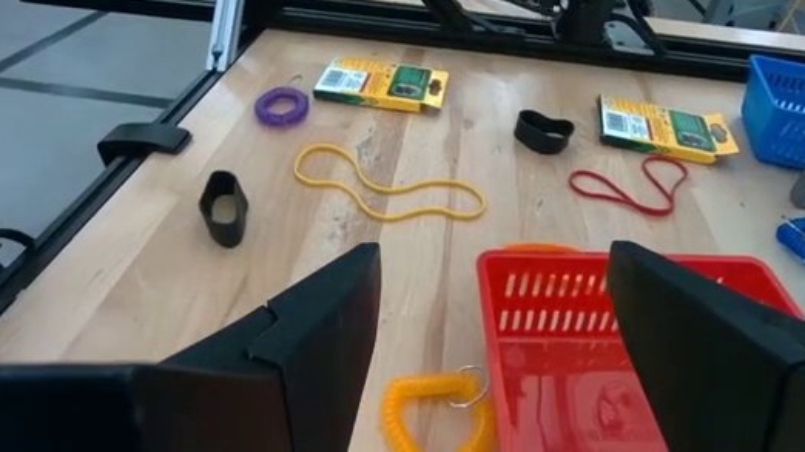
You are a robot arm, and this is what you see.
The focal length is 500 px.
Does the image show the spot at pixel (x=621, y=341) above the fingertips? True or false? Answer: False.
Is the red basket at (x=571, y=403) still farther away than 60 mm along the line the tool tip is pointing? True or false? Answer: True.
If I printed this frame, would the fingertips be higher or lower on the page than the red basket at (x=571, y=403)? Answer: Higher.
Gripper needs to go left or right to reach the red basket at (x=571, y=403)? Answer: Right.
